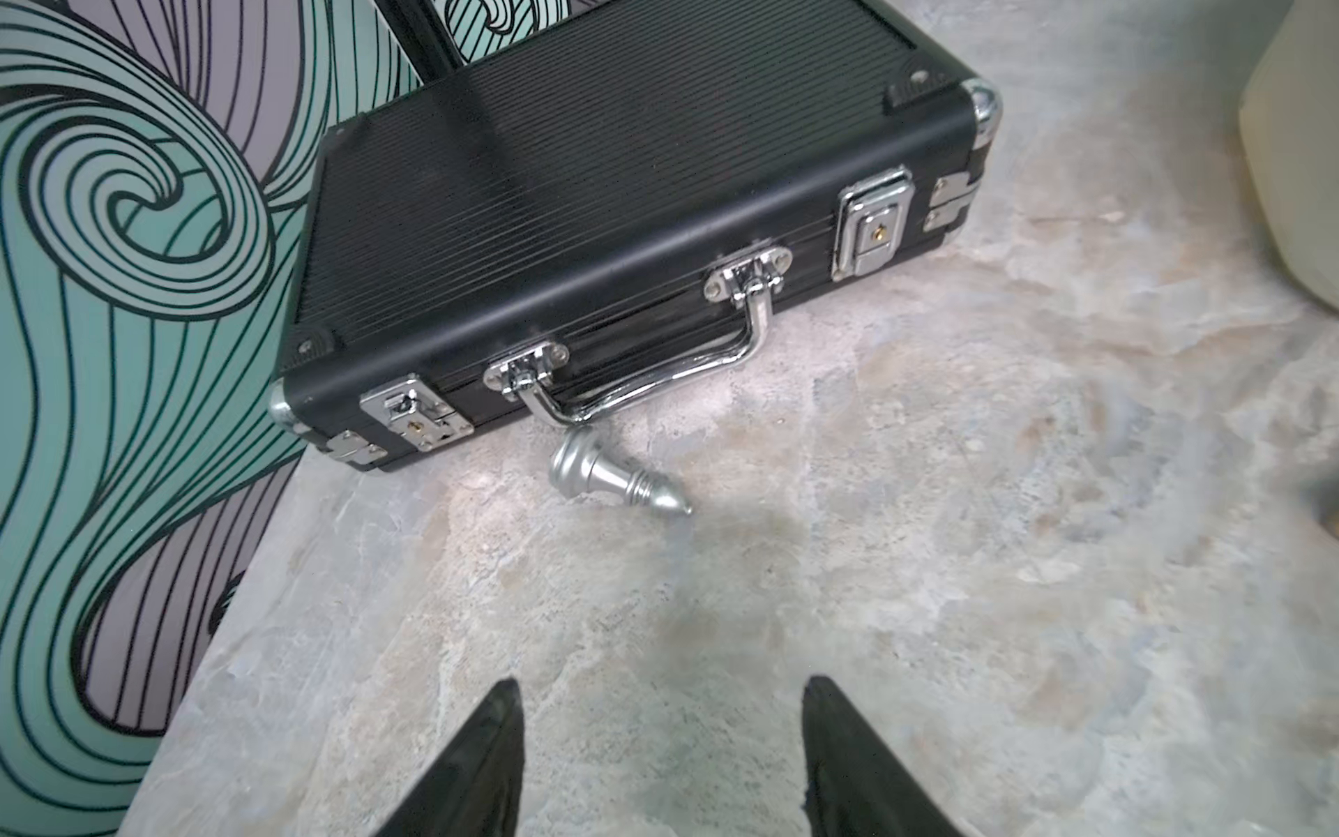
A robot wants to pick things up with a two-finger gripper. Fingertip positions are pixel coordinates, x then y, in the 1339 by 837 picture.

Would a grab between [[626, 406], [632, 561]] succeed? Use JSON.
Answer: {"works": false, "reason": "blocked"}

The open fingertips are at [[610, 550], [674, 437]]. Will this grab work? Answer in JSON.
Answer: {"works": true}

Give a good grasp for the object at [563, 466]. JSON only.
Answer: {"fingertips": [[522, 520], [672, 428]]}

